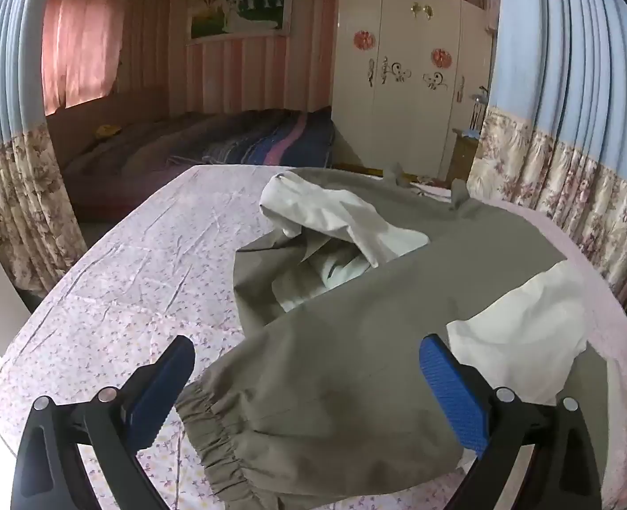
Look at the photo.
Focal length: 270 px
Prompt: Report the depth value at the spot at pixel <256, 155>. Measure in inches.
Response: It's about 54.4 inches away.

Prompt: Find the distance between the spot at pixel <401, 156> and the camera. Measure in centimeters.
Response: Its depth is about 259.8 centimeters.

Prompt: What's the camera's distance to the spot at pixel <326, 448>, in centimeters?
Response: Estimated at 12.5 centimeters.

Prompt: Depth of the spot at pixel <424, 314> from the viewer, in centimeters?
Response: About 18.9 centimeters.

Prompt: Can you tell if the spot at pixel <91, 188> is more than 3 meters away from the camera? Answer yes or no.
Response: no

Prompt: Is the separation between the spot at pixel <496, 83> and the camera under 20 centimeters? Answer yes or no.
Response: no

